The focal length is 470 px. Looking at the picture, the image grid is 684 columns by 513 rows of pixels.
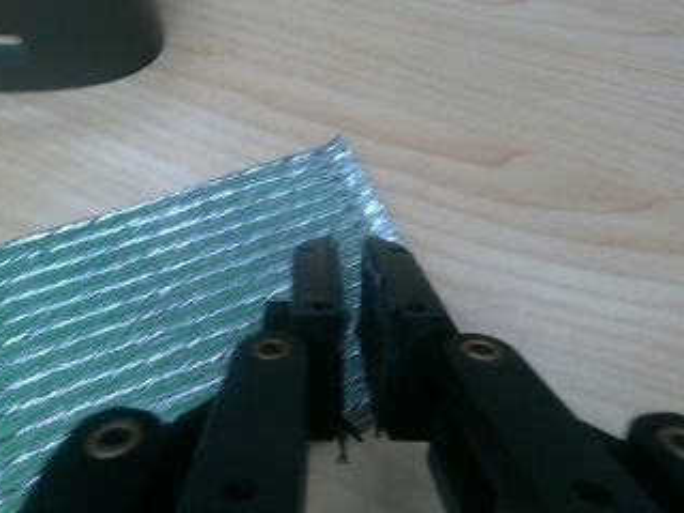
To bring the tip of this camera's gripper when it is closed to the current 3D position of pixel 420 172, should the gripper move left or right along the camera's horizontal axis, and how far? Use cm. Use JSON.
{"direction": "right", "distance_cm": 3.0}

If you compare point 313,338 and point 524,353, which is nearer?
point 313,338

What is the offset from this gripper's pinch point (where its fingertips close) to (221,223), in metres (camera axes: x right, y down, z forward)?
(-0.041, -0.018, 0.046)

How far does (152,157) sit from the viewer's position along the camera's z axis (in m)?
0.170

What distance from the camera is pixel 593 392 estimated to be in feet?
0.474

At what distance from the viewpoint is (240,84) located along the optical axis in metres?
0.191

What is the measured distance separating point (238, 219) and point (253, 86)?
0.066 meters

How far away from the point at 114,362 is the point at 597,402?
0.139m

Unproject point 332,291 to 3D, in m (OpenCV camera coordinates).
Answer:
(-0.002, 0.007, 0.086)

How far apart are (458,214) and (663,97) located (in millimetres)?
113

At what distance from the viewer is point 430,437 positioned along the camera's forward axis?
0.259 feet

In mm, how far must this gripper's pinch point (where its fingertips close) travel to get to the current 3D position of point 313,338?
35

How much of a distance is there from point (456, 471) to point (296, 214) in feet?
0.361

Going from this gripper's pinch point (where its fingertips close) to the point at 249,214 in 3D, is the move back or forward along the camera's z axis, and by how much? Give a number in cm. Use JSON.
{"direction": "forward", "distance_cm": 4.9}

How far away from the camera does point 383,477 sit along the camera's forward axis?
0.127 metres

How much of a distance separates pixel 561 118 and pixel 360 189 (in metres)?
0.091

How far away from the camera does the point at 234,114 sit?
0.601 ft

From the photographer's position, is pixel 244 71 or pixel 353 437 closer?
pixel 353 437

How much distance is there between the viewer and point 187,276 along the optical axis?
0.486ft

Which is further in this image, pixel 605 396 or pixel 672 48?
pixel 672 48

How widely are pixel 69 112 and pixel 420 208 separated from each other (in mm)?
143

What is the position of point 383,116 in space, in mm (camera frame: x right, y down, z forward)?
(16, -56, 189)

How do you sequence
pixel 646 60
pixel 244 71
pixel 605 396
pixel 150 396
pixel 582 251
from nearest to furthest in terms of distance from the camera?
pixel 150 396 < pixel 605 396 < pixel 582 251 < pixel 244 71 < pixel 646 60

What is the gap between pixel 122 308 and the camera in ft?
0.457

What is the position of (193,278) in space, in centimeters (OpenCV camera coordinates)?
(-4.8, 0.7, 14.7)

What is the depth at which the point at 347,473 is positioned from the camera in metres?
0.126

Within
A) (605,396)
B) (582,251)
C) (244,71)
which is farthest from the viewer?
(244,71)
